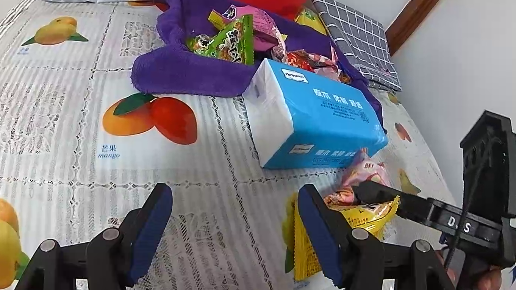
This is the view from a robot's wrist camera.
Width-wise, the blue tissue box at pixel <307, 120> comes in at 0.09 m.
